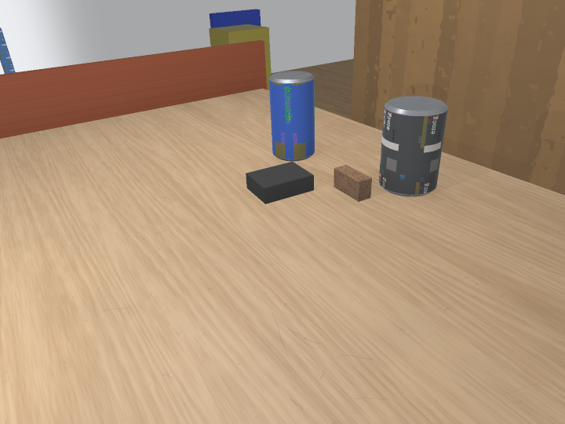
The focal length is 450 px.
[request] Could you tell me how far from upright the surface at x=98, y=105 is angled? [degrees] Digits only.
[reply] 0
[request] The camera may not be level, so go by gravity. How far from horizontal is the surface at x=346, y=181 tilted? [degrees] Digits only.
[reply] 90
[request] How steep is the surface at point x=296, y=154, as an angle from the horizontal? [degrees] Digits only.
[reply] 90
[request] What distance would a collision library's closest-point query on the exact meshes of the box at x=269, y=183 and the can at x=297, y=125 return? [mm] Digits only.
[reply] 51
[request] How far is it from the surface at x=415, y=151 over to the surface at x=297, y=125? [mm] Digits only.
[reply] 188
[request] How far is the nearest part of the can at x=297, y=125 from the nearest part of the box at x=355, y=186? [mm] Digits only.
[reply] 99
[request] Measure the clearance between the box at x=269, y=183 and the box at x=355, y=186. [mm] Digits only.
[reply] 28
